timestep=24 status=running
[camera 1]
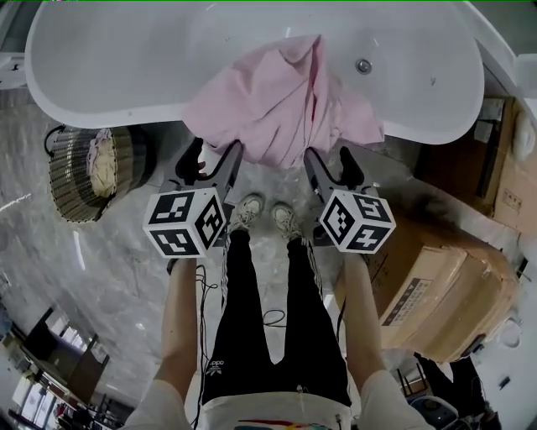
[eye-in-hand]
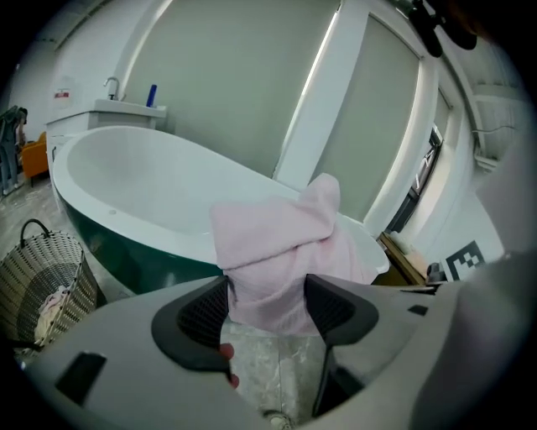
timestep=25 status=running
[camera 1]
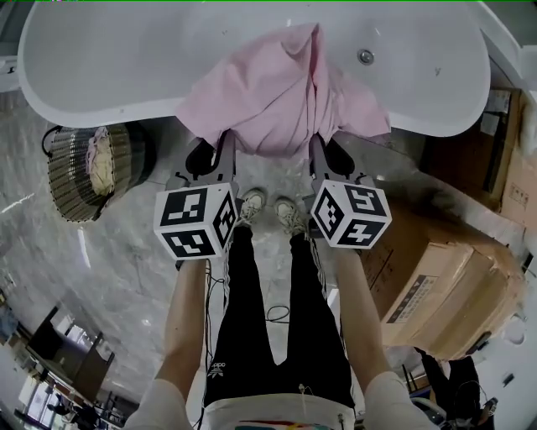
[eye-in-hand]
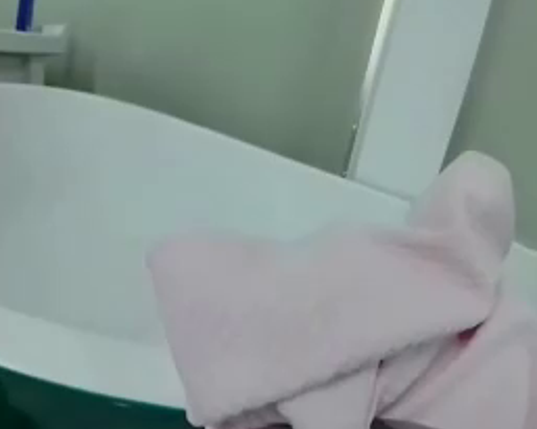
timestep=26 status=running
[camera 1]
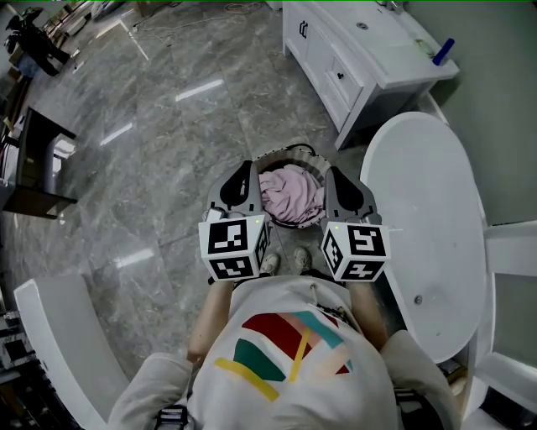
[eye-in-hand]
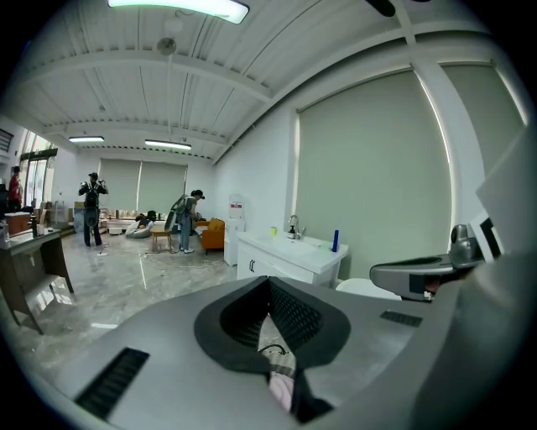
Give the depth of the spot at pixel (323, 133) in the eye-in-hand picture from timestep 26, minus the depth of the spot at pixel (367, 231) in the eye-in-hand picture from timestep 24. 9.2 in
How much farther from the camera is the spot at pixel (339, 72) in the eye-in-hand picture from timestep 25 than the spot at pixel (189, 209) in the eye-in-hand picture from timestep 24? 8.9 in
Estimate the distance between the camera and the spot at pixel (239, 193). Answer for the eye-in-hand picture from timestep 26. Roughly 105.1 in
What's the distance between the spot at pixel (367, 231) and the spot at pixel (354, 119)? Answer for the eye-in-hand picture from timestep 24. Roughly 39.7 in
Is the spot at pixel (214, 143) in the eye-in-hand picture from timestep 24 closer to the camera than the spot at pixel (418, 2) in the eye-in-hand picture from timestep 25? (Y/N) N
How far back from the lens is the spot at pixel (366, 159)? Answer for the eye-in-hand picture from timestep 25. Roughly 29.4 in
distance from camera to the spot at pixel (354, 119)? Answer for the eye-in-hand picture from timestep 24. Roughly 28.0 in
